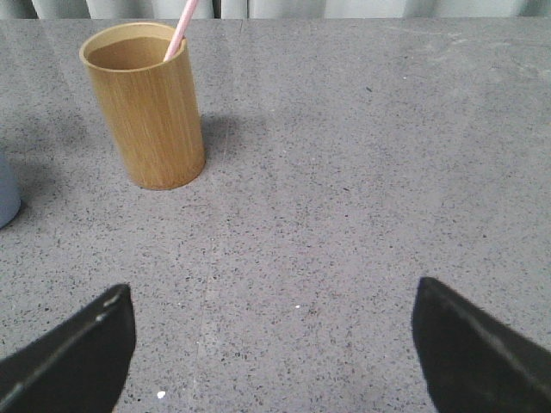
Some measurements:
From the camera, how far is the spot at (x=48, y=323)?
31.5 cm
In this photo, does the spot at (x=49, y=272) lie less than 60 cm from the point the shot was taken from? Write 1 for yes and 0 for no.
1
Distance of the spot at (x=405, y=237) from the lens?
36.6 cm
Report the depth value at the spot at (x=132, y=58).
37.4 cm
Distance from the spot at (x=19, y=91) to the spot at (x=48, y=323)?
33.4 cm
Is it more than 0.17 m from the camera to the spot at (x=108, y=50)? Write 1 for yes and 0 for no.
1
